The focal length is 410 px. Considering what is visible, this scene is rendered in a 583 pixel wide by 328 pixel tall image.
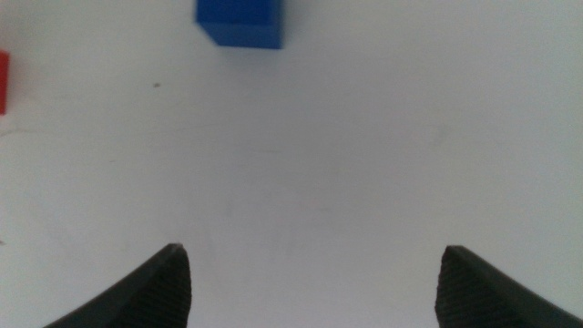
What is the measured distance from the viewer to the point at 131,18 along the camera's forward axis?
0.321m

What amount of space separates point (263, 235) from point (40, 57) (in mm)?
225

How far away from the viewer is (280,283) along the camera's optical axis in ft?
0.990

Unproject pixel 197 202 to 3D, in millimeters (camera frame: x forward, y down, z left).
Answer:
(310, 28, 66)

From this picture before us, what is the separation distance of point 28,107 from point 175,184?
13.3 cm

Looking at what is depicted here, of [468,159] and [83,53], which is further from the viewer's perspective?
[83,53]

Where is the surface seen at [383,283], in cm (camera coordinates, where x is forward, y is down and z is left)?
(29.4, 8.4, -7.0)

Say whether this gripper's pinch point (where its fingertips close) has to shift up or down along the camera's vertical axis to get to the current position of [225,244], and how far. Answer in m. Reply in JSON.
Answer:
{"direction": "down", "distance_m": 0.026}

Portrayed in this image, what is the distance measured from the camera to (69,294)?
1.040ft

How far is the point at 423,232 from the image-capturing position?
29.2 centimetres

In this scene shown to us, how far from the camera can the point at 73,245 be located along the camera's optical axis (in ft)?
1.044

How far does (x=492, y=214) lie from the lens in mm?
288

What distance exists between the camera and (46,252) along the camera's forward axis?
32.0 cm

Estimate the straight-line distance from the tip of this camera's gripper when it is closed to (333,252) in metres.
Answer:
0.184

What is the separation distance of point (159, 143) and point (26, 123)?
0.109 metres

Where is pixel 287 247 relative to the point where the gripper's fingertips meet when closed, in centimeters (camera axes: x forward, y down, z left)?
(18.3, 2.8, 0.6)

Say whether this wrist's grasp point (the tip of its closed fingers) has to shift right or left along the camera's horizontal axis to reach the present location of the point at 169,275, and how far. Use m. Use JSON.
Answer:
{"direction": "left", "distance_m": 0.036}

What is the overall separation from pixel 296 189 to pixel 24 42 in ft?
0.808

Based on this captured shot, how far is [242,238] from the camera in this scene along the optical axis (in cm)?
30.6

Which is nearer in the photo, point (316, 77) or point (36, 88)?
point (316, 77)

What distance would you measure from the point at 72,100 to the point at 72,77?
0.059ft

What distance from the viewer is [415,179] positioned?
294 mm

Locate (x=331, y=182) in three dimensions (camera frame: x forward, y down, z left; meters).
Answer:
(0.300, 0.012, -0.033)

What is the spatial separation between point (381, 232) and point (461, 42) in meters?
0.147

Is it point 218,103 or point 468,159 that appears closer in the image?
point 468,159
